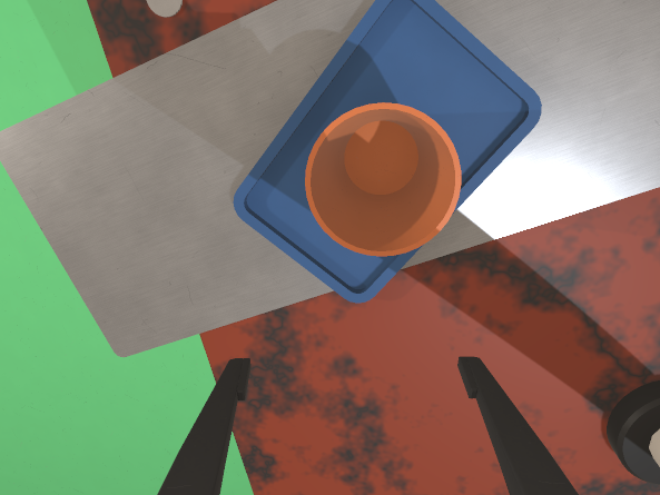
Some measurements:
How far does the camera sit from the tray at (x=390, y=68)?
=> ~12.4 inches
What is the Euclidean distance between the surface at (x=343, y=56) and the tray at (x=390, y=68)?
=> ~1.3 inches
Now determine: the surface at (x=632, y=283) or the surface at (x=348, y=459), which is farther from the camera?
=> the surface at (x=348, y=459)
